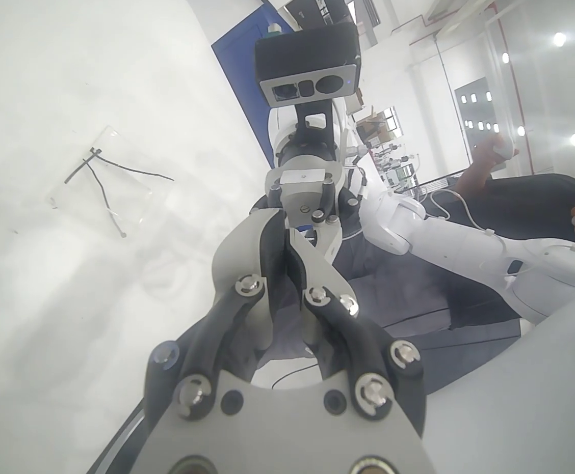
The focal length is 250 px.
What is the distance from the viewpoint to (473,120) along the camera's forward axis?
4801 mm

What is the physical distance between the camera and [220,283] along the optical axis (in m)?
0.10

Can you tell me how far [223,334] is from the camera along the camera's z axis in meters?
0.07

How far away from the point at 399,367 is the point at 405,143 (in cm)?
622.2

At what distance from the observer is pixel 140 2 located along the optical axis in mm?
408

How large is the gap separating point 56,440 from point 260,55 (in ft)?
1.08

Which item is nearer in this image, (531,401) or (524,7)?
(531,401)

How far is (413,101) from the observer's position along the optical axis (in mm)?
5109

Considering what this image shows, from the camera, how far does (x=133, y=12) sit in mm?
387

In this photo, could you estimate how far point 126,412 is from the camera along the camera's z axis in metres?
0.23

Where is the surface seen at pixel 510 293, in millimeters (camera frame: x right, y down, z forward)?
(373, 94, 389)

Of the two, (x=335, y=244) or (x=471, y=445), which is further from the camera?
(x=471, y=445)

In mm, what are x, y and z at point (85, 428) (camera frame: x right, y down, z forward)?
(-177, 169, 199)

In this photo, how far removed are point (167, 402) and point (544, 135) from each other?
20.687ft

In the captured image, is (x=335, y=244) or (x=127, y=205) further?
(x=127, y=205)

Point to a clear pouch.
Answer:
(130, 189)

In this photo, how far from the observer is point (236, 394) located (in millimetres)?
63

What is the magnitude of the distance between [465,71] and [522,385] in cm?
665.3
